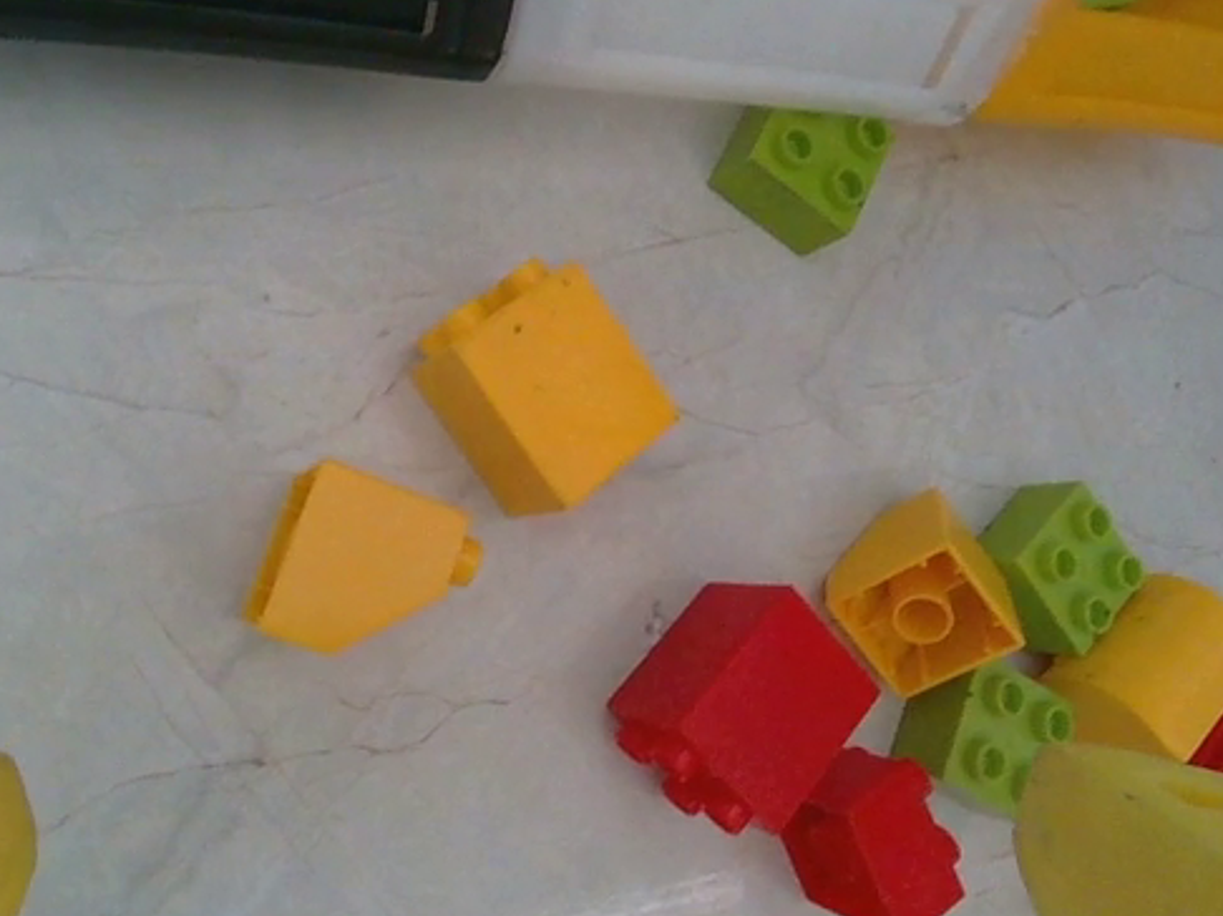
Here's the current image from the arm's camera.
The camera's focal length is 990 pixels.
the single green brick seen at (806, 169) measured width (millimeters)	35
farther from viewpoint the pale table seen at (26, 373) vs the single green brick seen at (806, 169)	single green brick
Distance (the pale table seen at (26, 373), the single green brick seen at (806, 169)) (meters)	0.174
